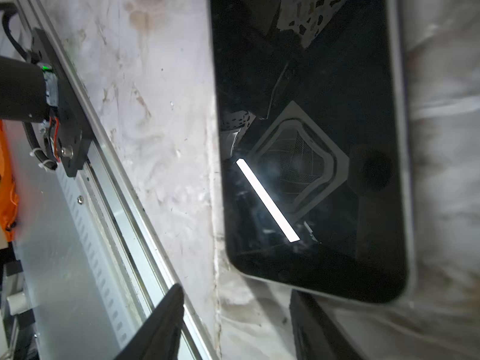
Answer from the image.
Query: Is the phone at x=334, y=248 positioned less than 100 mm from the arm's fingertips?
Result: Yes
